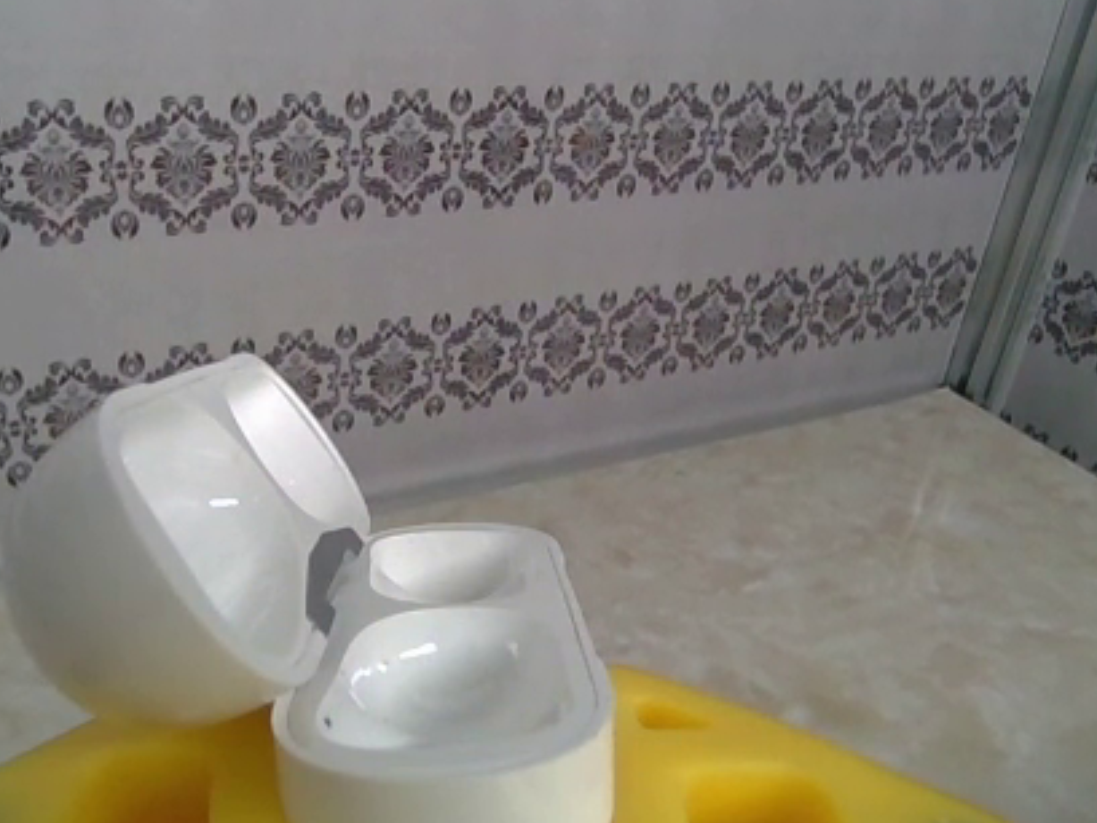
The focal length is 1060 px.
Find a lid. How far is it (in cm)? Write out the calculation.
Pixel: (181, 532)
Edge pixels: (91, 413), (277, 692)
Size in pixels = sqrt((277 - 91)^2 + (692 - 413)^2) = 335 px
True size ≈ 2.1 cm
Distance from the camera = focal length * true size / size in pixels = 1060 * 2.1 / 335 = 6.6 cm
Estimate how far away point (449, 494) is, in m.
0.66
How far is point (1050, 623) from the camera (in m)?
0.58
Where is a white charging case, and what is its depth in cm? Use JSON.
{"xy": [449, 765], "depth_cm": 6.0}
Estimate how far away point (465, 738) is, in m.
0.07
